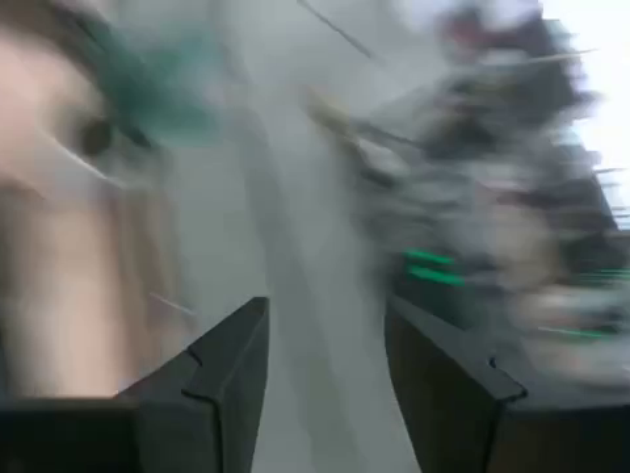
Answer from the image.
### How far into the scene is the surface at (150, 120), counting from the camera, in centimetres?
41.8 centimetres

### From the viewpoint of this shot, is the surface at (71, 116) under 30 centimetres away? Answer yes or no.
no

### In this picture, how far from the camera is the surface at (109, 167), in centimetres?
44.6 centimetres

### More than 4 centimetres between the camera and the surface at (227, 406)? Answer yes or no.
yes

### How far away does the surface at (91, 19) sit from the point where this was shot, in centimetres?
57.2 centimetres

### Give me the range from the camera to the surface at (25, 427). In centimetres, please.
3.4 centimetres

